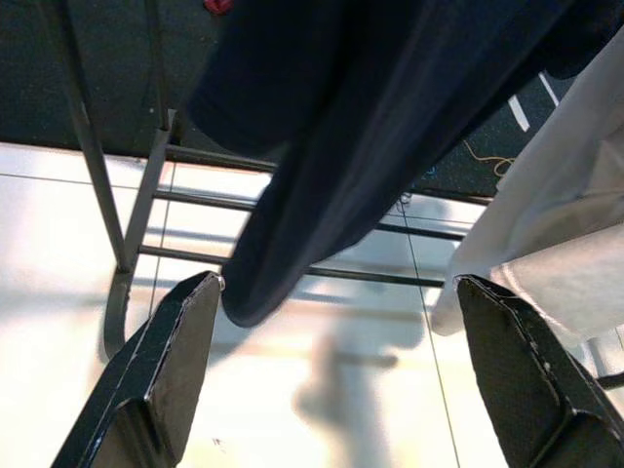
> I need to know: is the surface at <433, 336> nearer the camera than the surface at <16, 388> is? Write 1 for yes and 0 for no.
0
> Am I right that the surface at <542, 451> is closer to the camera than the surface at <197, 153>, or not? Write 1 for yes and 0 for no.
1
> Camera-to-surface at <314, 305> range in millimetres?
813 millimetres
> is the surface at <69, 352> nearer to camera compared to the surface at <16, 135>
Write 1 for yes and 0 for no.
1
